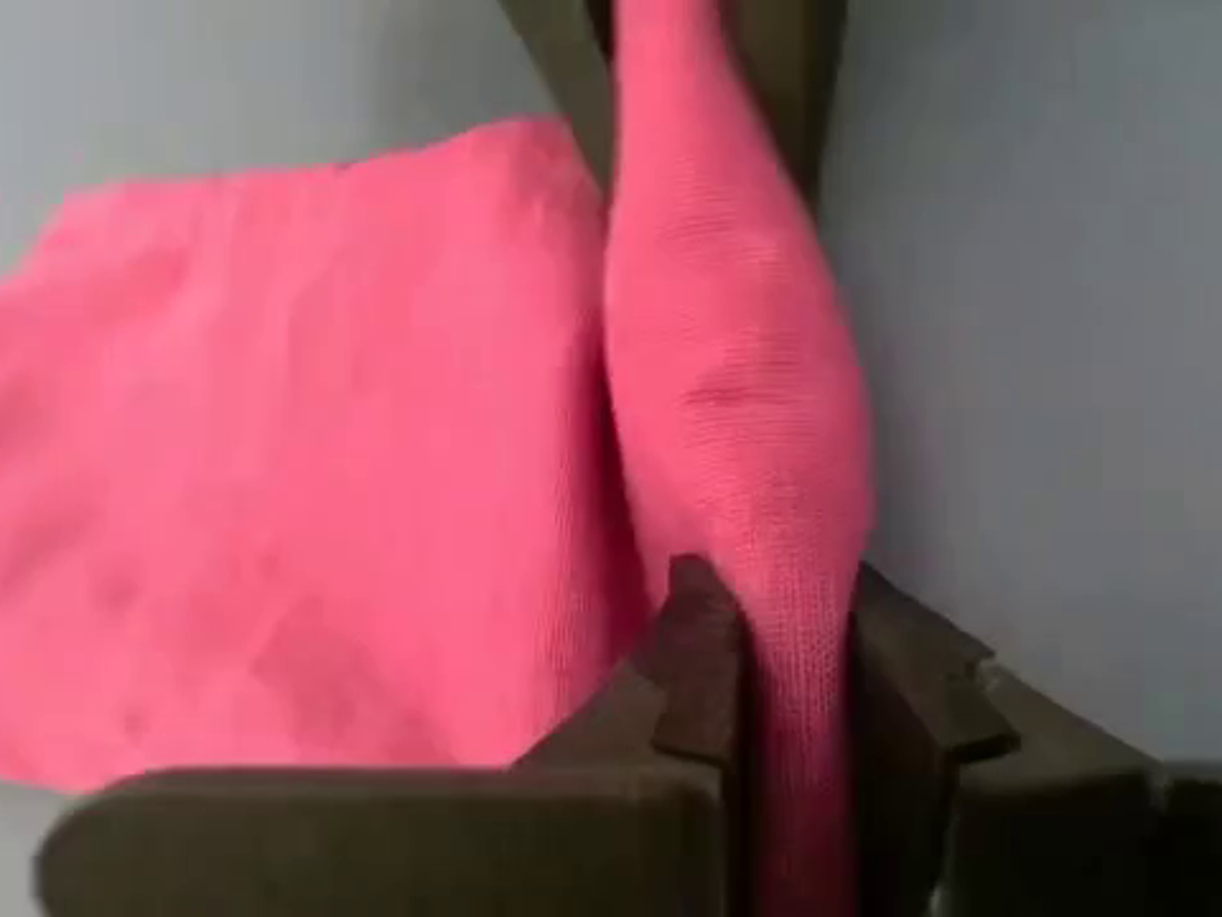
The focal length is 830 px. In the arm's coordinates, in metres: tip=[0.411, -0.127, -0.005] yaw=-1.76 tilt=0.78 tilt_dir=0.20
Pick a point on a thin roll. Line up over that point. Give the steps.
Thin roll: at (737, 436)
Going straight down, the gripper lands at: (800, 627)
Offset right in the picture ≈ 0.002 m
Offset up in the picture ≈ 0.017 m
Picture right, in the arm's axes = (cos(yaw), sin(yaw)) = (cos(-1.76), sin(-1.76)) = (-0.188, -0.982)
Picture up, in the arm's axes = (-sin(yaw), cos(yaw)) = (0.982, -0.188)
Move = offset right × picture right + offset up × picture up = 0.002 × (-0.188, -0.982) + 0.017 × (0.982, -0.188) = (0.016, -0.005) m
Target = tip + move = (0.411, -0.127) + (0.016, -0.005) = (0.427, -0.132) m
Length of the move = √(0.016² + (-0.005)²) = 0.017 m
Already lined up (within 0.02 m)? 0.017 < 0.02, so yes
